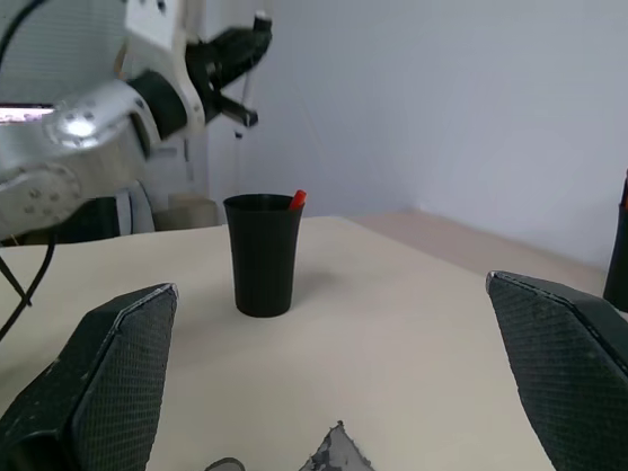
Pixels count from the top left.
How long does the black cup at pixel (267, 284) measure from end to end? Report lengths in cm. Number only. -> 13.6
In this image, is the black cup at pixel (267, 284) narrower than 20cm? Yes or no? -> Yes
